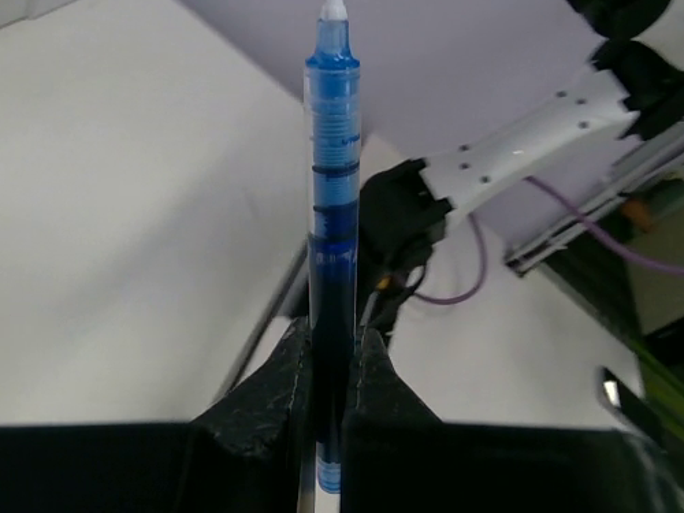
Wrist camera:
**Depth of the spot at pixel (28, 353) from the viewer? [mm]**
359 mm

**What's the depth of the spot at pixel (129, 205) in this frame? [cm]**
47.6 cm

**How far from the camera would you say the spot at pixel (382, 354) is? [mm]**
117 mm

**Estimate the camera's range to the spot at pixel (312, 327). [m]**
0.113 m

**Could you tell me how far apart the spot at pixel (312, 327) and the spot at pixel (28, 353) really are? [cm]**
32.3 cm

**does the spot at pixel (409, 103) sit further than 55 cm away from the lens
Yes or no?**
yes

